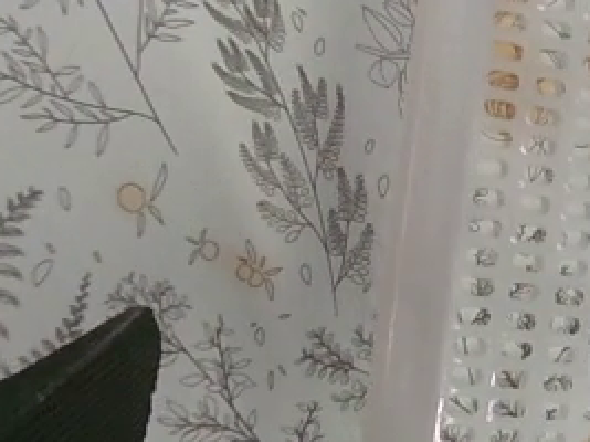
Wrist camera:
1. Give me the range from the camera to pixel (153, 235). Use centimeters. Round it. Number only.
26
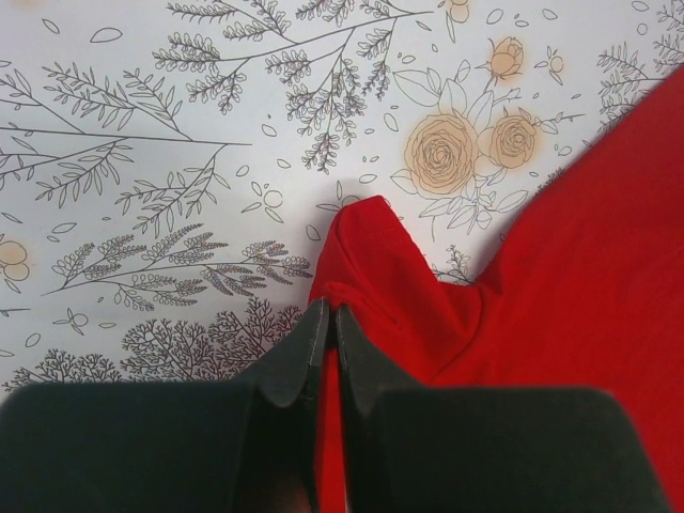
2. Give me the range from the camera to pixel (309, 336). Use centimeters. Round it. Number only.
11
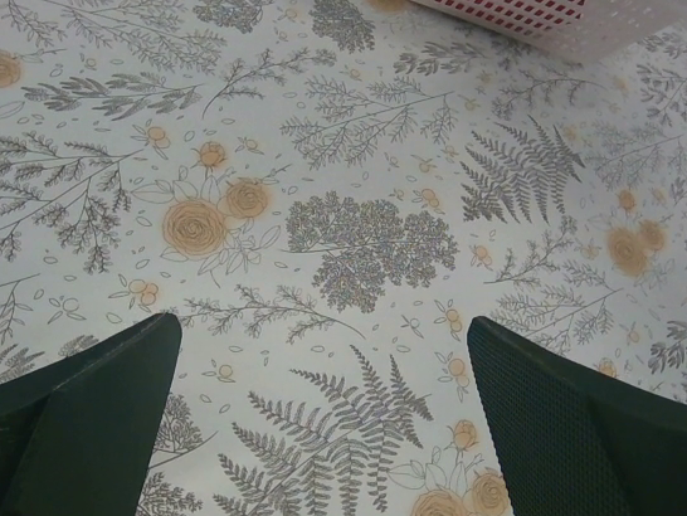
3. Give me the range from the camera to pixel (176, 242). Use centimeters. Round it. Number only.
30
